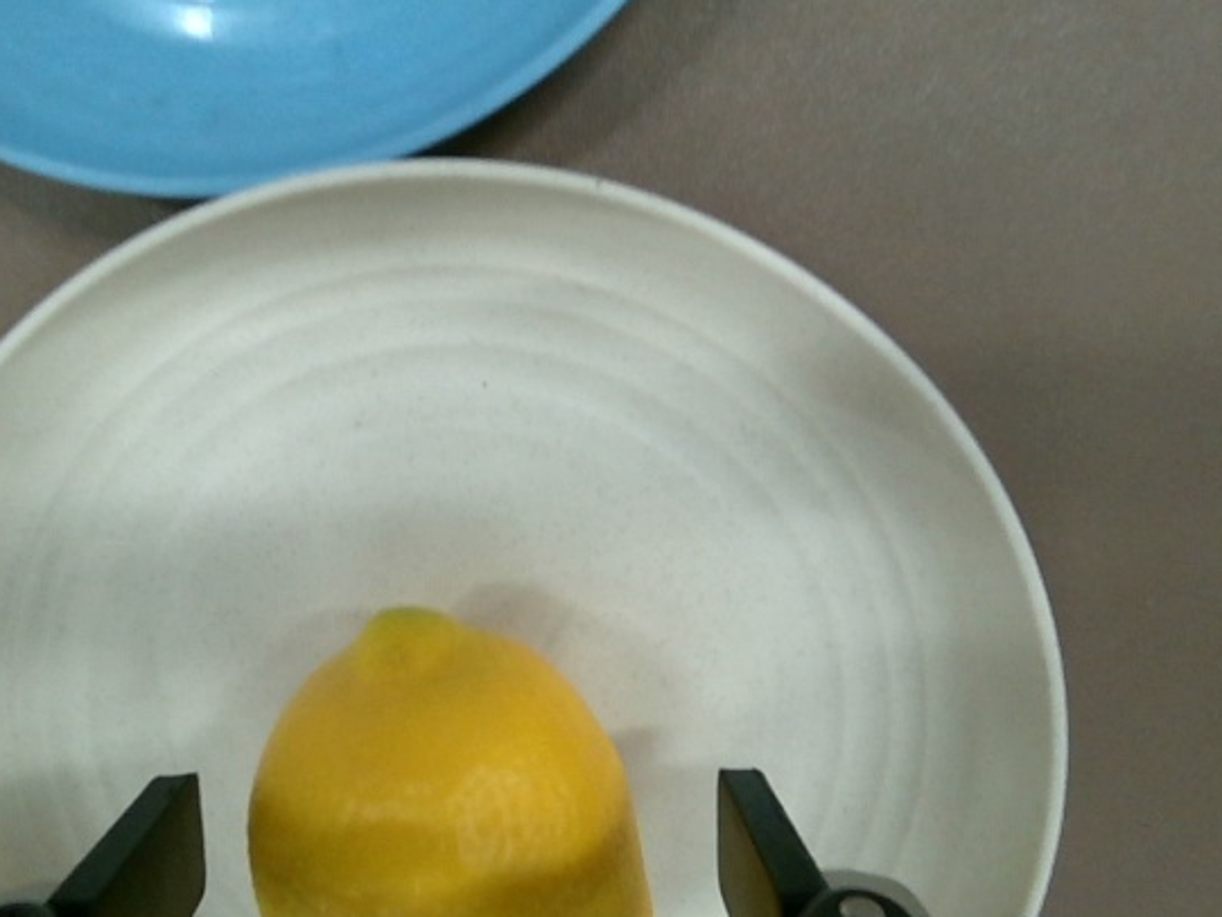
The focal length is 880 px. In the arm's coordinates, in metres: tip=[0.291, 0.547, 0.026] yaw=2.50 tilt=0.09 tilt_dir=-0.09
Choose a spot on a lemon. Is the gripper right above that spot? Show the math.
Lemon: pixel (450, 827)
Going straight down, the gripper lands at: (460, 786)
Gap right in the picture ~ 0.003 m
Gap up in the picture ~ 0.011 m (measured in the arm's xy plane; from this camera angle, the point appears below the landing spot)
Picture right, in the arm's axes = (cos(yaw), sin(yaw)) = (cos(2.50), sin(2.50)) = (-0.801, 0.598)
Picture up, in the arm's axes = (-sin(yaw), cos(yaw)) = (-0.598, -0.801)
Move = gap right * picture right + gap up * picture up = 0.003 * (-0.801, 0.598) + 0.011 * (-0.598, -0.801) = (-0.009, -0.007) m
New position = tip + move = (0.291, 0.547) + (-0.009, -0.007) = (0.282, 0.540) m
Distance to move = sqrt((-0.009)**2 + (-0.007)**2) = 0.011 m
Lined up (within 0.02 m)? 0.011 < 0.02, so yes
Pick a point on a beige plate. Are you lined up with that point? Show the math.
Beige plate: pixel (468, 441)
Going straight down, the gripper lands at: (460, 786)
Gap right in the picture ~ 0.001 m
Gap up in the picture ~ 0.063 m
Picture right, in the arm's axes = (cos(yaw), sin(yaw)) = (cos(2.50), sin(2.50)) = (-0.801, 0.598)
Picture up, in the arm's axes = (-sin(yaw), cos(yaw)) = (-0.598, -0.801)
Move = gap right * picture right + gap up * picture up = 0.001 * (-0.801, 0.598) + 0.063 * (-0.598, -0.801) = (-0.038, -0.050) m
New position = tip + move = (0.291, 0.547) + (-0.038, -0.050) = (0.253, 0.497) m
Distance to move = sqrt((-0.038)**2 + (-0.050)**2) = 0.063 m
Lined up (within 0.02 m)? 0.063 >= 0.02, so no
